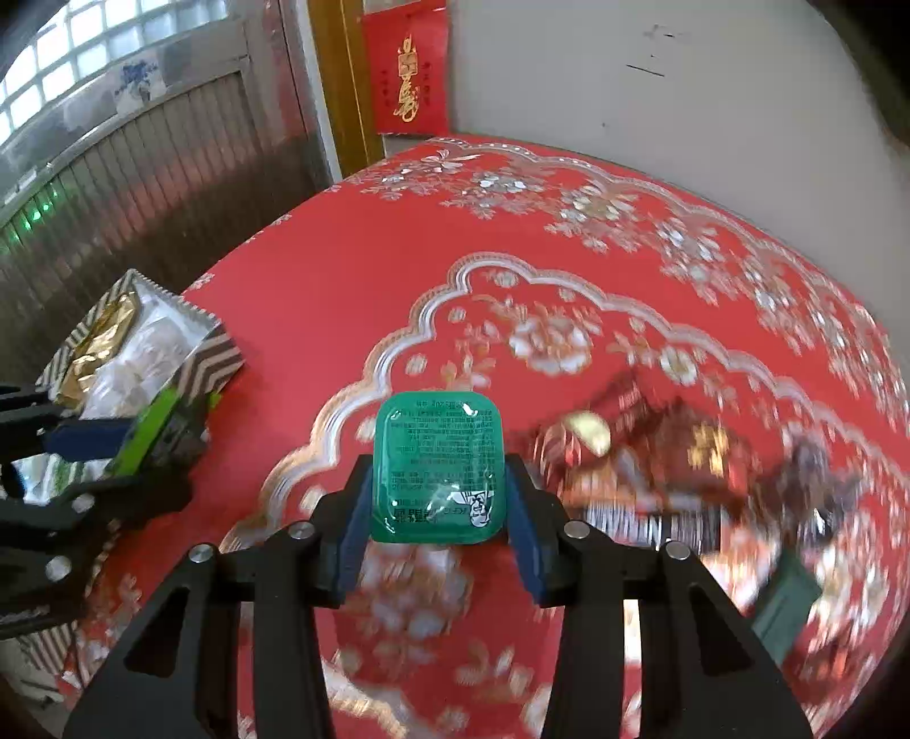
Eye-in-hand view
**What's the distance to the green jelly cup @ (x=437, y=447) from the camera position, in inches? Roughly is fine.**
Roughly 4 in

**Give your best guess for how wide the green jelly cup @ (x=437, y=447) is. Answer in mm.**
Roughly 41 mm

